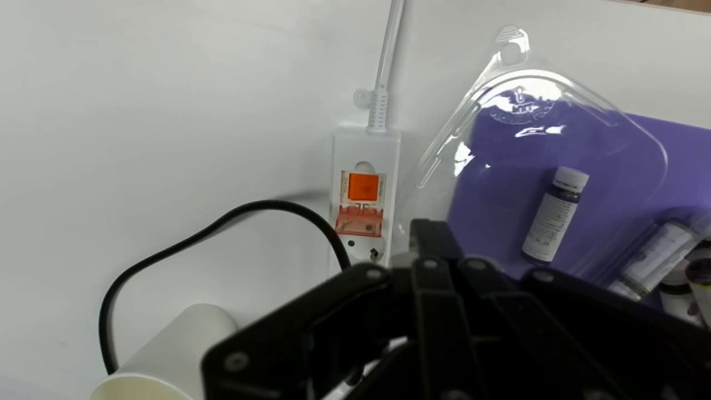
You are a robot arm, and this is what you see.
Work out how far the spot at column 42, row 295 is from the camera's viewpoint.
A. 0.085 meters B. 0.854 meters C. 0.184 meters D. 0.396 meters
D. 0.396 meters
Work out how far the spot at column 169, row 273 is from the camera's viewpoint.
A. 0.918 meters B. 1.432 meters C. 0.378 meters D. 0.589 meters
C. 0.378 meters
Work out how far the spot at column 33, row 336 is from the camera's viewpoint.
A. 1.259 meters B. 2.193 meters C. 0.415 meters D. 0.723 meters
C. 0.415 meters
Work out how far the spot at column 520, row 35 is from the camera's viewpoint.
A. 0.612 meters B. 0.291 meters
B. 0.291 meters
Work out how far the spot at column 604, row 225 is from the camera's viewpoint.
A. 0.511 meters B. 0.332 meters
B. 0.332 meters
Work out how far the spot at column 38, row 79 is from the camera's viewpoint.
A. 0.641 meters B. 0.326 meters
B. 0.326 meters
